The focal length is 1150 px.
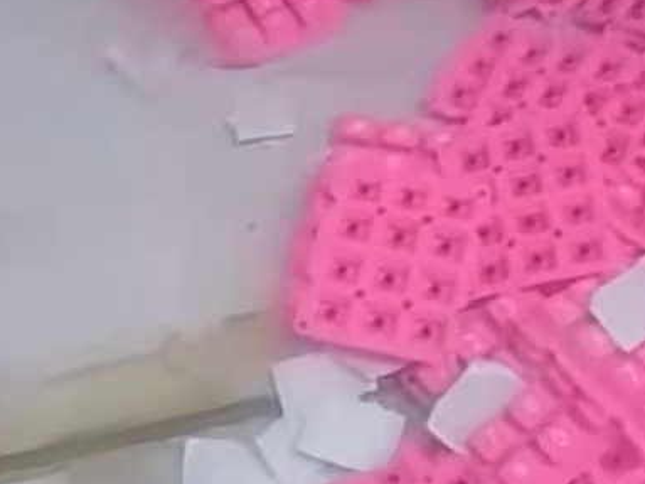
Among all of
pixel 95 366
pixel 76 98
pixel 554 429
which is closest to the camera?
pixel 554 429

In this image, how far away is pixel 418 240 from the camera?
14.25 inches

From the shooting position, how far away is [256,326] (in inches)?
14.71

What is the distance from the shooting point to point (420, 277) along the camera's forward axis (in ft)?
1.175

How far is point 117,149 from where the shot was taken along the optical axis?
1.374 ft

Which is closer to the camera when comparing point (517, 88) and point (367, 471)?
point (367, 471)

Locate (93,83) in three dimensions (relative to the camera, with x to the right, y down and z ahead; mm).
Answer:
(-83, -58, 426)

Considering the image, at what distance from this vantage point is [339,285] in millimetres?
358

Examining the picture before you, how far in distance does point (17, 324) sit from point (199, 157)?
85mm

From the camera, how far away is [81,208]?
41.1cm

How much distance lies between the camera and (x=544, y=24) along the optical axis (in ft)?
1.407

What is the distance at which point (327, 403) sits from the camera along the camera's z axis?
1.172 feet

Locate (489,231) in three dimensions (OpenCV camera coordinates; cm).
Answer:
(5.3, -0.3, 36.4)

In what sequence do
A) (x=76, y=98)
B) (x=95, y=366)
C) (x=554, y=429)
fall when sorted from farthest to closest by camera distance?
(x=76, y=98)
(x=95, y=366)
(x=554, y=429)

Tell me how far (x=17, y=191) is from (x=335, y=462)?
0.501ft

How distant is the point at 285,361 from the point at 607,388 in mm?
100

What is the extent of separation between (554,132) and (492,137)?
21 mm

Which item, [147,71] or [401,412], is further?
[147,71]

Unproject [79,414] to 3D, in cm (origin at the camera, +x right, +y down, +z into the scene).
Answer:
(-7.5, 5.4, 36.5)

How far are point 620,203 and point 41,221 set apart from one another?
0.198 m

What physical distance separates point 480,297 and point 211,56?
0.147m

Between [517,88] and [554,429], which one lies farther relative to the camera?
[517,88]

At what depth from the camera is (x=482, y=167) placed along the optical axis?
37.8cm
